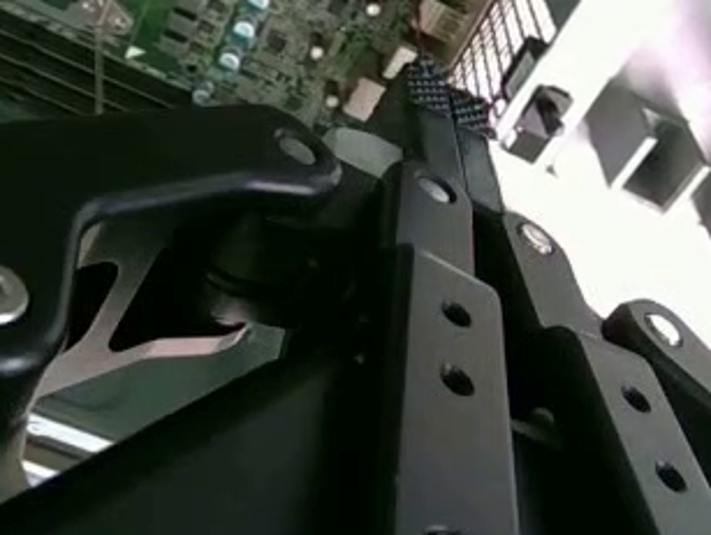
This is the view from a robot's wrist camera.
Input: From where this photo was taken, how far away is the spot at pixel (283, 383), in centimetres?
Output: 8.5
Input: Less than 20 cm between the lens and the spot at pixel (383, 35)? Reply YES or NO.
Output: NO
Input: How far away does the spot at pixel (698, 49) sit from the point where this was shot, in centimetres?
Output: 37.0
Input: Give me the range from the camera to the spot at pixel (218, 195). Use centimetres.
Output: 10.0
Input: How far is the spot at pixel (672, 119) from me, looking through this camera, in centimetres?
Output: 38.2
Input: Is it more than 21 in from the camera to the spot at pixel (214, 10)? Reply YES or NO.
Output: NO
